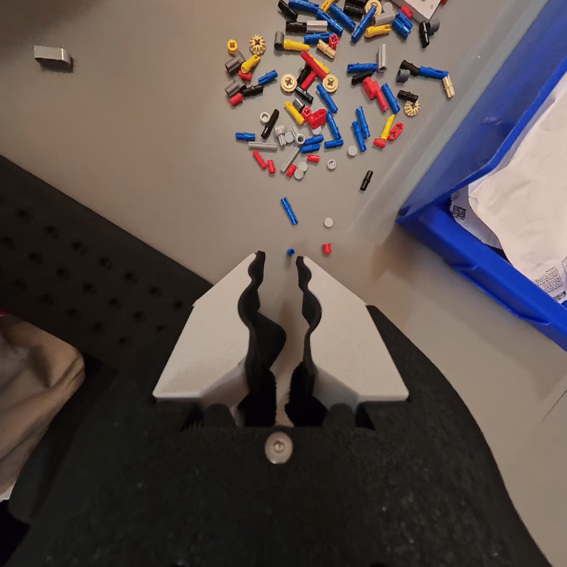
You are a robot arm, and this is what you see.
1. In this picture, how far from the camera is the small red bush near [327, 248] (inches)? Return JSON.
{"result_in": 8.1}
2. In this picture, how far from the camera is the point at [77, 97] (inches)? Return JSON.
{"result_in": 7.3}
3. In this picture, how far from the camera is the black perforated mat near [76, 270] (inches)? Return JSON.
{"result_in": 7.2}
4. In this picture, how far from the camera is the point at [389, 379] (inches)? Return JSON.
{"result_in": 2.6}
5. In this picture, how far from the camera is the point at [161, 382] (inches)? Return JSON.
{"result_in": 2.6}
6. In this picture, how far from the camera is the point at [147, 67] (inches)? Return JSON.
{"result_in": 7.3}
